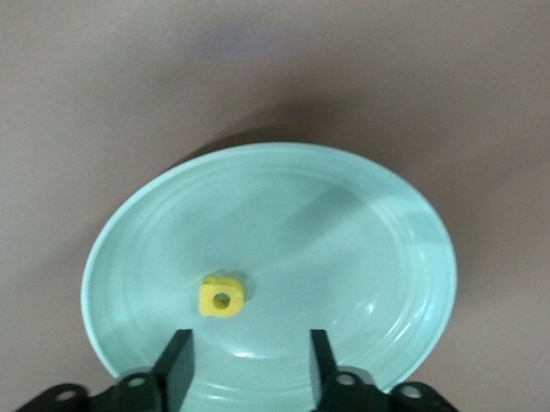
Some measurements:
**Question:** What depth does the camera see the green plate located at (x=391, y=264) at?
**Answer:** 20.2 cm

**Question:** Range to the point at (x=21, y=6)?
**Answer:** 14.3 cm

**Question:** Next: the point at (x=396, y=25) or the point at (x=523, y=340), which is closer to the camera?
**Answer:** the point at (x=396, y=25)

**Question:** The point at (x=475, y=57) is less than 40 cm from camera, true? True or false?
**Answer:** true

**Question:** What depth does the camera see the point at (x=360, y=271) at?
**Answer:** 20.7 cm

